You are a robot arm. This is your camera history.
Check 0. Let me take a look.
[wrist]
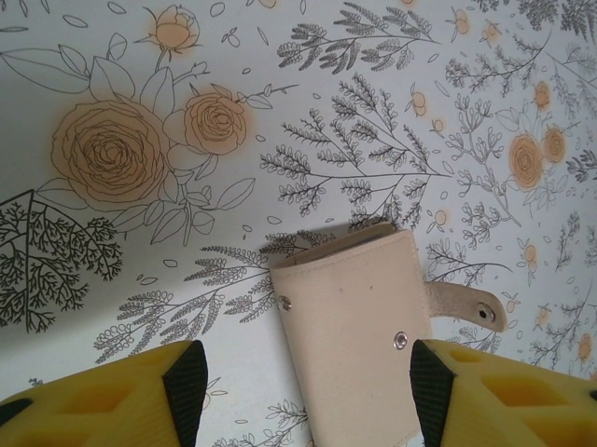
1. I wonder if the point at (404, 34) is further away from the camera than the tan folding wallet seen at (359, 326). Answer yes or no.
Yes.
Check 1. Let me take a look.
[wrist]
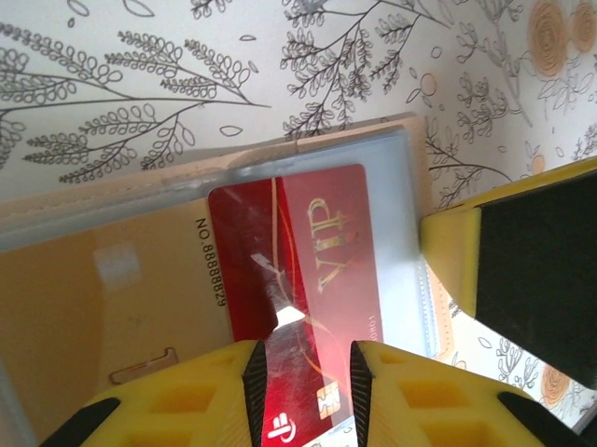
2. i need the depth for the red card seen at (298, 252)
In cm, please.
10.9
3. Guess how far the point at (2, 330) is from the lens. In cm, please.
7.5
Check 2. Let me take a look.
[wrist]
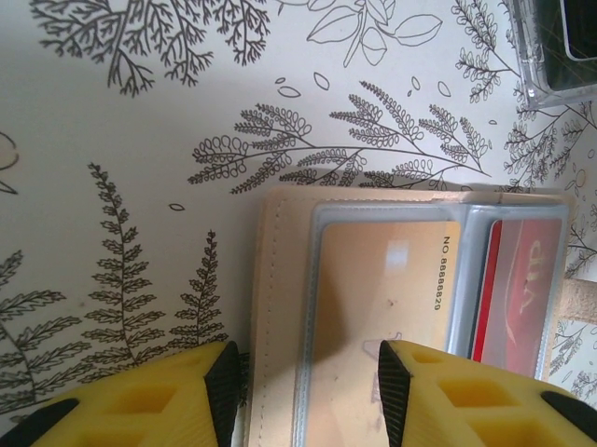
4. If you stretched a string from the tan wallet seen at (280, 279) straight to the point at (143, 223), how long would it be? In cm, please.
3.4
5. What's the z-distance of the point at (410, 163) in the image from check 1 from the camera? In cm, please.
13.9
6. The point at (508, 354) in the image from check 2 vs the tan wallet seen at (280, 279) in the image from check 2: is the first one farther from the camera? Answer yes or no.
Yes.
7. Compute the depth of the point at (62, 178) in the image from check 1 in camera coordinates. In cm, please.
8.5
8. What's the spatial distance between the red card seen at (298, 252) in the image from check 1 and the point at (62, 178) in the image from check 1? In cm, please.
6.4
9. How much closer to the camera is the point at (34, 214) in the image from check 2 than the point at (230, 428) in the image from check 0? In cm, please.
8.4
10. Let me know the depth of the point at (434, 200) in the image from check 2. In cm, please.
11.4
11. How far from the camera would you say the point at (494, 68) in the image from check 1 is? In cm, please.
16.7
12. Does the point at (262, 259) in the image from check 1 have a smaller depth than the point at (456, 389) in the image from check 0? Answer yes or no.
No.
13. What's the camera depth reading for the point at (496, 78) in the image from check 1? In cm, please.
16.8
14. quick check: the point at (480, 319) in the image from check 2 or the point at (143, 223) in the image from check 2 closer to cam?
point at (143, 223) in the image from check 2
